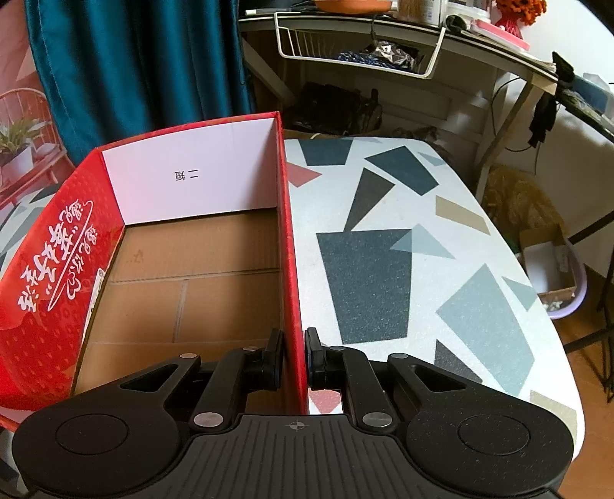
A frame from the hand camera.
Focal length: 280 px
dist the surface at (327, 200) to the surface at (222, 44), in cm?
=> 46.8 cm
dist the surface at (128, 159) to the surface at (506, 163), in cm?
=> 115.2 cm
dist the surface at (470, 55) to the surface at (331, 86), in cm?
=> 60.8 cm
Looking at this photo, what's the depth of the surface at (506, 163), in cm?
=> 80.4 cm
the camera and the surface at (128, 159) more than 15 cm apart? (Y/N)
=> Y
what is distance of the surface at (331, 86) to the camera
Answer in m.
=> 0.854 m
